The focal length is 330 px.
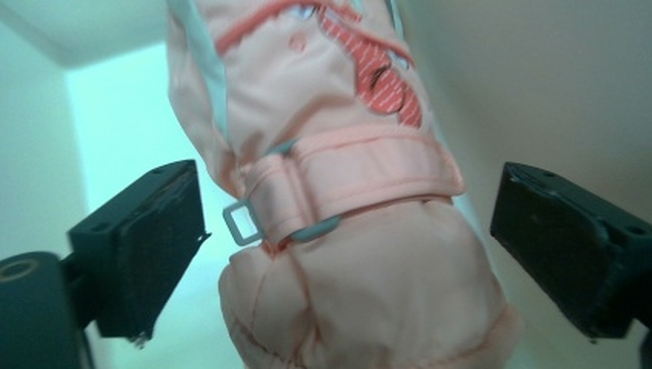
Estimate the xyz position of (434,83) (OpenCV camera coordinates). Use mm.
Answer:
(67, -61, 203)

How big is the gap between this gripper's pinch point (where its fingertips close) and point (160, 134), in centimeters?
13.7

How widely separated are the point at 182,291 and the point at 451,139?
17.5 centimetres

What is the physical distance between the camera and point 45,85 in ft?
0.599

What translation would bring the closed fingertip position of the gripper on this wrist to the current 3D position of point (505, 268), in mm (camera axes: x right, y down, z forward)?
(84, 38, 62)

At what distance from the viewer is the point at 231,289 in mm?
84

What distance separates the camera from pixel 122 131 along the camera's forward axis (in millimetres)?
192

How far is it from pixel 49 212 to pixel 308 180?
0.158 meters

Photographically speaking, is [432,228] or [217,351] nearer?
[432,228]

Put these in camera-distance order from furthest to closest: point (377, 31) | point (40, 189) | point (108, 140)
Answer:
point (108, 140) → point (40, 189) → point (377, 31)

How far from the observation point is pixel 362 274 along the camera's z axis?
0.076 meters

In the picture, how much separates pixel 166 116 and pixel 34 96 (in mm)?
65

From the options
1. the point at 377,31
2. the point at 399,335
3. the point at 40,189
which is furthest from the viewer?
the point at 40,189

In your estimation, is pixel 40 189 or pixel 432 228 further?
pixel 40 189

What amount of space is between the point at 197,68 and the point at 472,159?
0.156 m

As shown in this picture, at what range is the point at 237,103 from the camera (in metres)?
0.090

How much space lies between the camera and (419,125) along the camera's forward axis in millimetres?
94

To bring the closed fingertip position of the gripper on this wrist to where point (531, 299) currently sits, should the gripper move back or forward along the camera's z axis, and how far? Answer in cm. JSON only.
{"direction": "forward", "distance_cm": 5.5}

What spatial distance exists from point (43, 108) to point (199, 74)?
5.35 inches

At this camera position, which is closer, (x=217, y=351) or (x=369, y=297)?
(x=369, y=297)

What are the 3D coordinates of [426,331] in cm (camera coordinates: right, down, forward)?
(2.4, 3.4, 7.6)

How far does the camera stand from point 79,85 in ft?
0.651

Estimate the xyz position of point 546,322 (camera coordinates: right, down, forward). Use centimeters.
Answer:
(11.1, 6.9, 16.4)

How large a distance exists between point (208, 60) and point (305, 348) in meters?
0.081

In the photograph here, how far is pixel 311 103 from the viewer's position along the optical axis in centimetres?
8.8

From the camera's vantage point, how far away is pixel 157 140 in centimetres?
19.1

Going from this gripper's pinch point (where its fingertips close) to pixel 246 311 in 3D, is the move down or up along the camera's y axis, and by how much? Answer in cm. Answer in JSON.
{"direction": "down", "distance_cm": 2.4}
